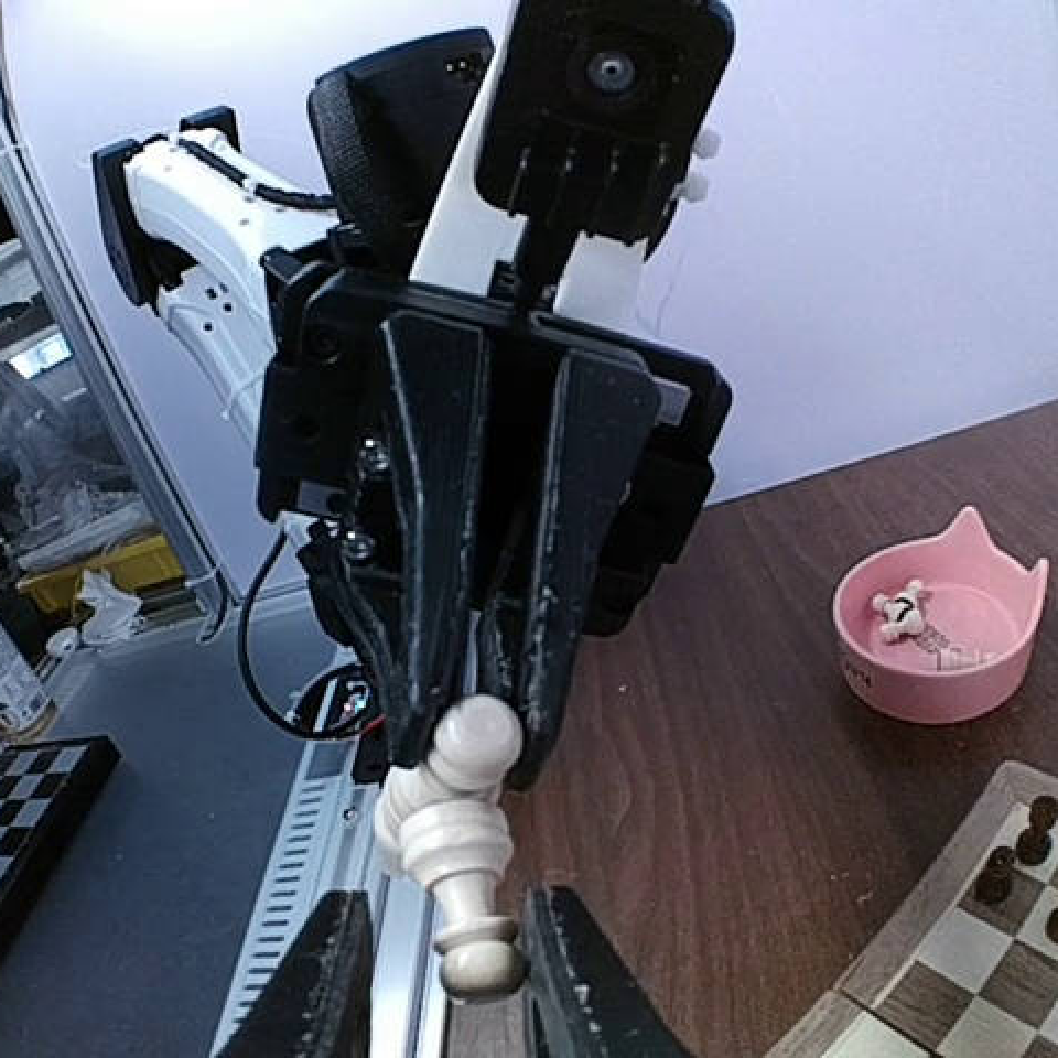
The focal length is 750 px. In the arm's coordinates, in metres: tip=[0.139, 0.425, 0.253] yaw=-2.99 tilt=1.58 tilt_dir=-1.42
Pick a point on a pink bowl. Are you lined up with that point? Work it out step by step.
Pink bowl: pixel (944, 673)
Going straight down, the gripper lands at: (448, 922)
Offset right in the image ≈ 0.206 m
Offset up in the image ≈ 0.199 m
Image right, in the arm's axes = (cos(yaw), sin(yaw)) = (cos(-2.99), sin(-2.99)) = (-0.989, -0.151)
Image up, in the arm's axes = (-sin(yaw), cos(yaw)) = (0.151, -0.989)
Move = offset right × image right + offset up × image up = 0.206 × (-0.989, -0.151) + 0.199 × (0.151, -0.989) = (-0.174, -0.228) m
Target = tip + move = (0.139, 0.425) + (-0.174, -0.228) = (-0.035, 0.197) m
Distance to move = √((-0.174)² + (-0.228)²) = 0.287 m
Lined up (within 0.02 m)? 0.287 ≥ 0.02, so no
